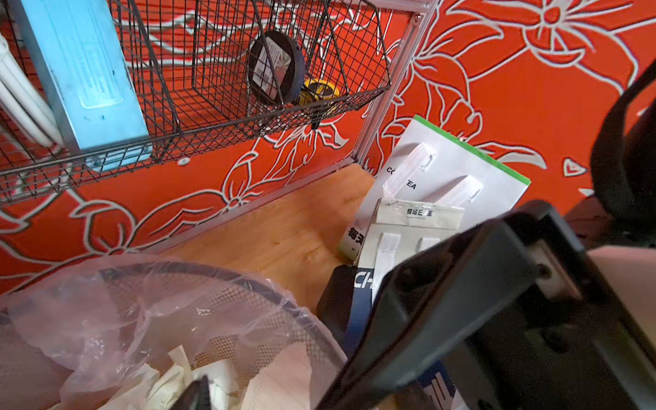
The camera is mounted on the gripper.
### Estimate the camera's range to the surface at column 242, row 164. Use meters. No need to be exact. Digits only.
0.60

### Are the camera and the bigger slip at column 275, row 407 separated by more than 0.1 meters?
Yes

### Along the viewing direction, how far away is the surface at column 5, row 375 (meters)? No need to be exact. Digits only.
0.15

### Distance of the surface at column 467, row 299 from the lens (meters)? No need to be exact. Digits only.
0.10

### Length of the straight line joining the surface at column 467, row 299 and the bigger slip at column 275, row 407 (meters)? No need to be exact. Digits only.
0.16

